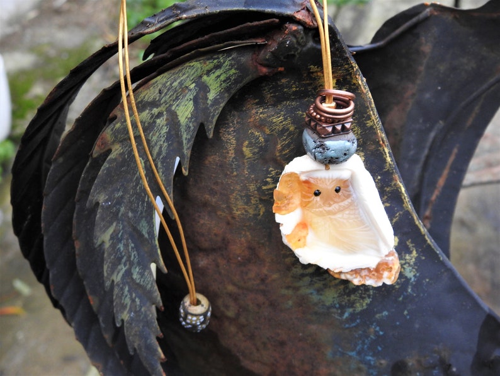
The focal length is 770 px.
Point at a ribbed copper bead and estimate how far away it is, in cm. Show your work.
Location: (331, 113)
Edges: (312, 129), (354, 94)
Size in the image = sqrt((354 - 312)^2 + (129 - 94)^2) = 55 px
Real size: about 1.6 cm
Distance = focal length * real size / size in the image = 770 * 1.6 / 55 = 22.4 cm
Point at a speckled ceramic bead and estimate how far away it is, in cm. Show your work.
Location: (329, 147)
Edges: (303, 144), (355, 149)
Size in the image = sqrt((355 - 303)^2 + (149 - 144)^2) = 52 px
Real size: about 1.6 cm
Distance = focal length * real size / size in the image = 770 * 1.6 / 52 = 23.7 cm
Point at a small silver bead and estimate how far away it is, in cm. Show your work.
Location: (195, 313)
Edges: (191, 330), (199, 294)
Size in the image = sqrt((199 - 191)^2 + (330 - 294)^2) = 37 px
Real size: about 1.3 cm
Distance = focal length * real size / size in the image = 770 * 1.3 / 37 = 27.1 cm
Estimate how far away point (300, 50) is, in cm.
24.2
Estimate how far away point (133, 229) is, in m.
0.256
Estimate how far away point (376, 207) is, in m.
0.242
